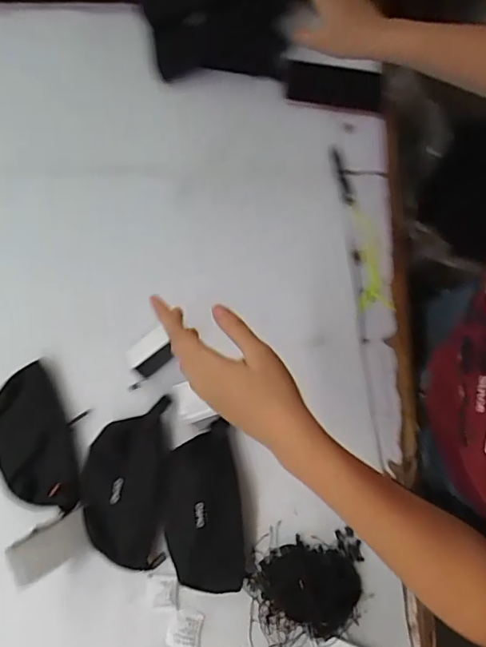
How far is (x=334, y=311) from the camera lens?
82.5 cm

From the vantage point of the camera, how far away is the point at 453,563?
0.359 metres

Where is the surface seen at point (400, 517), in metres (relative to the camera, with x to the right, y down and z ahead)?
(0.127, 0.156, 0.378)

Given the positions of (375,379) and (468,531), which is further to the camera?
(375,379)

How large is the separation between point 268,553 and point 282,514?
0.049 m

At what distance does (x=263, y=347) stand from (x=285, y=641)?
1.345 feet

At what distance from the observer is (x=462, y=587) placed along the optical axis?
0.355 metres

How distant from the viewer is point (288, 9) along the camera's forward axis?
73.7cm

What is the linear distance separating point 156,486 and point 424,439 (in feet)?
1.112

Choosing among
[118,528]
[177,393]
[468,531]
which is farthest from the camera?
[177,393]

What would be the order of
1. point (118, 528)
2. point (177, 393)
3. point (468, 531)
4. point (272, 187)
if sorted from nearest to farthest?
point (468, 531) → point (118, 528) → point (177, 393) → point (272, 187)

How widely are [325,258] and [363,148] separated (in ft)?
0.621

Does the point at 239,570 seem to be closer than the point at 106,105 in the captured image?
Yes

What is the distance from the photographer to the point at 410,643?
22.59 inches

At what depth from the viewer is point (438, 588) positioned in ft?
1.188

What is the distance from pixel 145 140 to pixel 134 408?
1.563 feet

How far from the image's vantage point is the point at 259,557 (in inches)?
23.56

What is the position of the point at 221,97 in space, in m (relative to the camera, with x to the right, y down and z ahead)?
(-0.037, -0.383, 0.800)

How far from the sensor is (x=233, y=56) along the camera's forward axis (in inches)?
29.88

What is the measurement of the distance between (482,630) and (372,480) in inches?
5.10

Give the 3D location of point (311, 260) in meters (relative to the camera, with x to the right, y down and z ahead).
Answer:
(0.117, -0.107, 0.804)

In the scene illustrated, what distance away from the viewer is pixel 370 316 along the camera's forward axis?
2.240ft

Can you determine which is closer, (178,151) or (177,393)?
(177,393)
